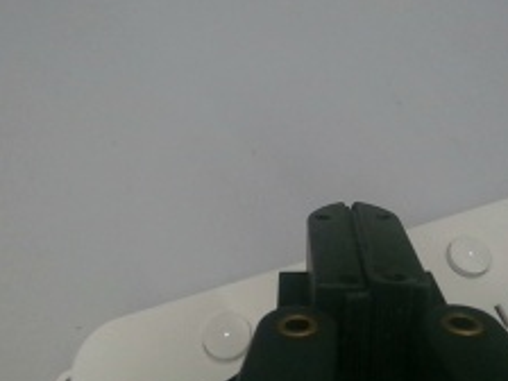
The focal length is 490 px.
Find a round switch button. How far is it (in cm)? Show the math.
Location: (468, 255)
Edges: (447, 257), (490, 257)
Size in pixels = 490 - 447 = 43 px
Physical size ≈ 1.5 cm
Depth = focal length × physical size / size in pixels = 490 × 1.5 / 43 = 17.1 cm
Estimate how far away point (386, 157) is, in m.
0.227
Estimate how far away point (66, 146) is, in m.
0.222
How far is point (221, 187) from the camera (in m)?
0.214
